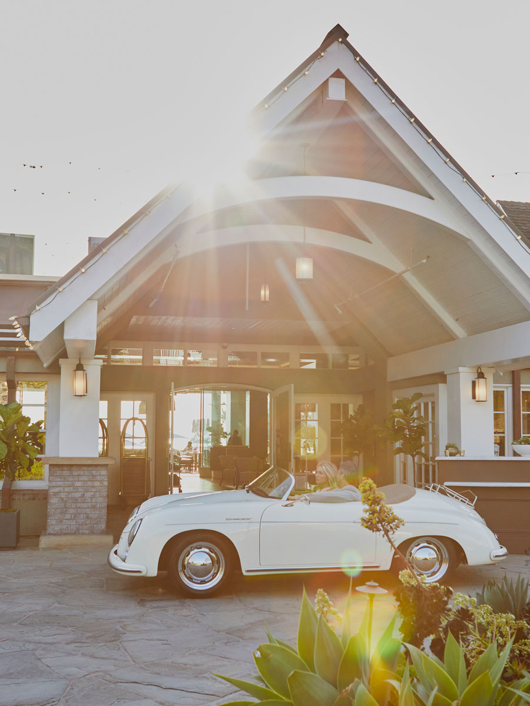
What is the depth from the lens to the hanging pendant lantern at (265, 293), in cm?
1035.2
